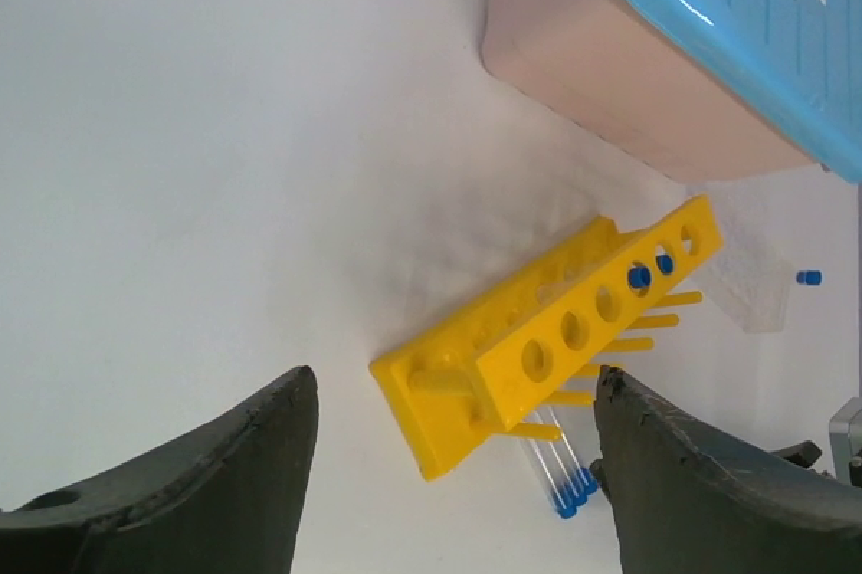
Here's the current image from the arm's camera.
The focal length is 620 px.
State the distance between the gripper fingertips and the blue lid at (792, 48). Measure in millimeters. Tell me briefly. Approximately 359 mm.
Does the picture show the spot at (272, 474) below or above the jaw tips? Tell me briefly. The spot at (272, 474) appears below the jaw tips in the picture.
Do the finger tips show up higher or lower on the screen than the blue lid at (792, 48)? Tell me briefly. The finger tips are lower in the picture.
